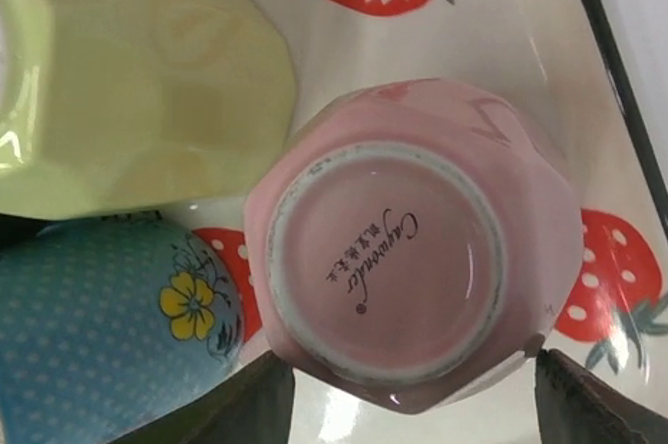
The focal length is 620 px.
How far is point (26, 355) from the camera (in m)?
0.16
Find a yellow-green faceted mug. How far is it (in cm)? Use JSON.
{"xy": [56, 80], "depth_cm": 12.8}
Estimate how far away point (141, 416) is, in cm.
19.4
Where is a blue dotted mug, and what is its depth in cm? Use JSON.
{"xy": [35, 347], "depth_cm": 16.1}
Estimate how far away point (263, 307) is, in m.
0.13
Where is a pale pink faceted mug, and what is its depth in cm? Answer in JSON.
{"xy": [414, 216], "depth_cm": 12.2}
